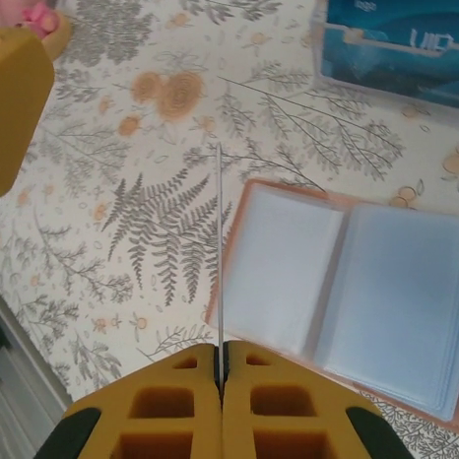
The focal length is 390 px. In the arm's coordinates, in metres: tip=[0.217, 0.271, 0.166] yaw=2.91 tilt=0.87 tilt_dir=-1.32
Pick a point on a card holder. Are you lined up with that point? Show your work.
Card holder: at (281, 298)
Where the gripper would land if it went straight down: (347, 347)
Error right in the picture ≈ -0.036 m
Error up in the picture ≈ 0.028 m
Picture right, in the arm's axes = (cos(yaw), sin(yaw)) = (cos(2.91), sin(2.91)) = (-0.973, 0.230)
Picture up, in the arm's axes = (-sin(yaw), cos(yaw)) = (-0.230, -0.973)
Move = error right * picture right + error up * picture up = -0.036 * (-0.973, 0.230) + 0.028 * (-0.230, -0.973) = (0.029, -0.036) m
Goal = tip + move = (0.217, 0.271) + (0.029, -0.036) = (0.246, 0.235) m
Length of the move = sqrt(0.029^2 + (-0.036)^2) = 0.046 m
Lined up (within 0.02 m)? 0.046 >= 0.02, so no
